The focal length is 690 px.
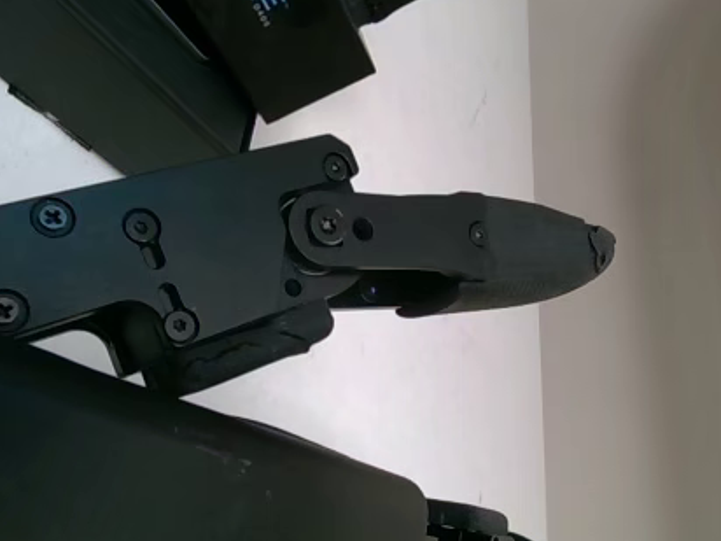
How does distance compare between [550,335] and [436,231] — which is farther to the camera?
[550,335]

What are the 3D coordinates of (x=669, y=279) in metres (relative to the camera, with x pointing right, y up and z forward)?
(0.305, -0.009, 0.671)

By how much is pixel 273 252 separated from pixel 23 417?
1.50 inches

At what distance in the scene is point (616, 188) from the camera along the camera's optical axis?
29.33 inches

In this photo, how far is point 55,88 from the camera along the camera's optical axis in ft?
0.632

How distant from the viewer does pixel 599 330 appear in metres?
0.679

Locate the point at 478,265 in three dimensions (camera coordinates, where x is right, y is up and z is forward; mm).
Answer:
(18, 1, 102)

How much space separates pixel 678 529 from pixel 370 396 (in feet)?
1.265

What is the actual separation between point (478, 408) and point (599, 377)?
260 mm

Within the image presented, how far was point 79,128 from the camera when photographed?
20.6 cm

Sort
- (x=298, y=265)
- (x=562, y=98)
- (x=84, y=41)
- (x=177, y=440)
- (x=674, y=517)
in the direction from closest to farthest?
(x=177, y=440), (x=298, y=265), (x=84, y=41), (x=674, y=517), (x=562, y=98)

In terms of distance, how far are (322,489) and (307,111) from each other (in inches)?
11.67

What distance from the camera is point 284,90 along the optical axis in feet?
0.758

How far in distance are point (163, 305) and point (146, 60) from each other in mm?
131

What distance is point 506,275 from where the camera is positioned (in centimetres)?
10.5

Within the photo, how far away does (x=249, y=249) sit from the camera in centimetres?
8.5

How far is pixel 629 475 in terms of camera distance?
1.971ft

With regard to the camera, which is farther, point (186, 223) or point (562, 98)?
point (562, 98)

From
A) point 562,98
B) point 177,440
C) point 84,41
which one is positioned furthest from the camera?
point 562,98

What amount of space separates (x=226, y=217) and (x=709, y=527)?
0.601m

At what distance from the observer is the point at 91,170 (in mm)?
215

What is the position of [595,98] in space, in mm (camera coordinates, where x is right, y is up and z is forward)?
(277, 201, 812)

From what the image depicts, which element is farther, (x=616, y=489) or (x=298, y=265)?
(x=616, y=489)
